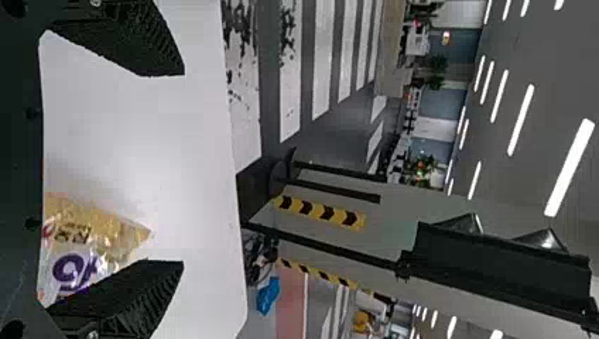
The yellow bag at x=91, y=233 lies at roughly 32.3 cm from the camera.
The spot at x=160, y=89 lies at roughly 43.6 cm from the camera.
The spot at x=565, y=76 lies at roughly 394.3 cm from the camera.
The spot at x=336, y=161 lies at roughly 457.1 cm from the camera.
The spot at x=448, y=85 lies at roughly 1296.5 cm from the camera.
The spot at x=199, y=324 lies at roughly 63.5 cm from the camera.
